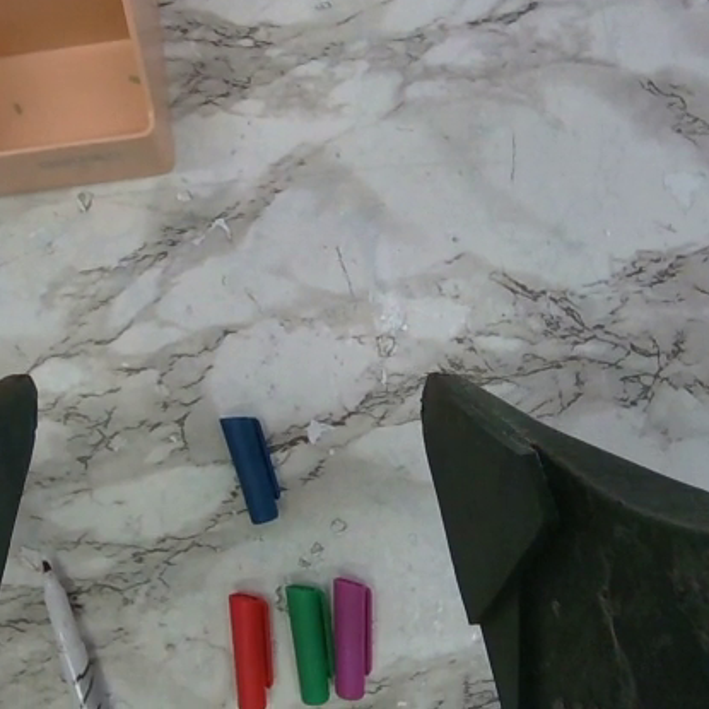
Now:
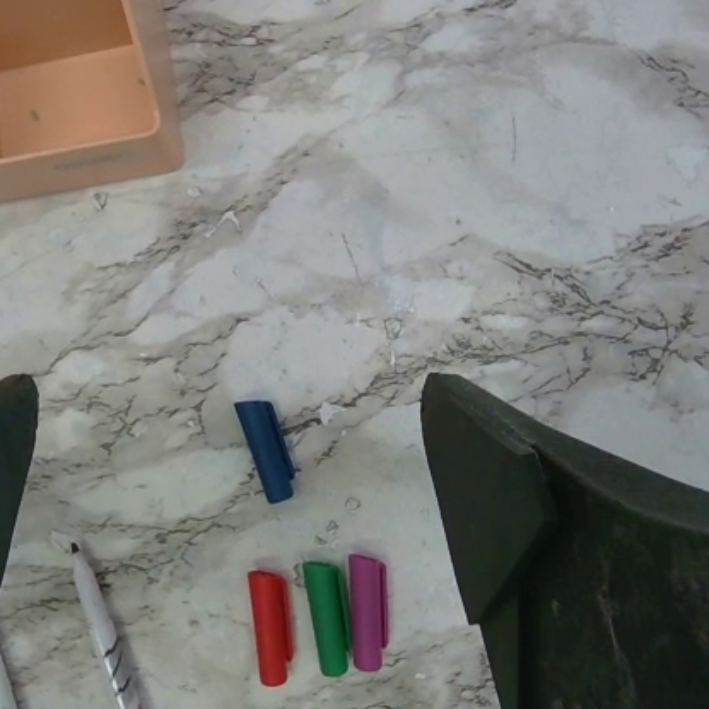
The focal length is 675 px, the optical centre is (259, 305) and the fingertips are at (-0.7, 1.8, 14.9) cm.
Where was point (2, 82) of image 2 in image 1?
out of view
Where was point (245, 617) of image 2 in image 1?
[224, 641]
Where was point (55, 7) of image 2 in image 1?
out of view
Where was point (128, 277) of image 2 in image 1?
[112, 283]
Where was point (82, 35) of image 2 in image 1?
[74, 26]
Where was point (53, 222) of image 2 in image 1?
[34, 222]
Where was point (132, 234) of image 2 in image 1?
[117, 238]
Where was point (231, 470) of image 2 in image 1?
[214, 488]
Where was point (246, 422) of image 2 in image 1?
[232, 439]
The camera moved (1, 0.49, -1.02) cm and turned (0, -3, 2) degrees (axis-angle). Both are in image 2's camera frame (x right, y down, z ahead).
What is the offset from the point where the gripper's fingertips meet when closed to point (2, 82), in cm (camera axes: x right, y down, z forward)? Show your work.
In image 1: out of view, so can't triangulate
Depth ≈ 30.1 cm
Right of the camera ≈ -11.6 cm
Down from the camera ≈ -10.0 cm
Offset = (right, down, depth) - fingertips = (-11.6, -10.0, 30.1) - (-0.7, 1.8, 14.9) = (-10.9, -11.8, 15.2) cm
Between the fingers? no
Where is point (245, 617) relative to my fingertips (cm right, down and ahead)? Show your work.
In image 1: (224, 641)
Lens distortion: small
With the camera's turn undone = (224, 641) rotated by (0, 3, -2) degrees = (271, 641)
Parallax in x = 271 - 245 = 26 px
Pixels from centre = 271 - 259 = 12 px
Depth = (focal length × move right - pixels from centre × move ahead) / parallax = (675 × 1 - 12 × (-1.02)) / 26 = (675 - (-12.24)) / 26 = 687.24 / 26 = 26.4 cm
Right of the camera = (x - centre x) × depth / focal length = (245 - 259) × 26.4 / 675 = -0.5 cm
Down from the camera = (y - centre y) × depth / focal length = (617 - 305) × 26.4 / 675 = 12.2 cm
Offset = (right, down, depth) - fingertips = (-0.5, 12.2, 26.4) - (-0.7, 1.8, 14.9) = (0.2, 10.4, 11.5) cm
Between the fingers? no
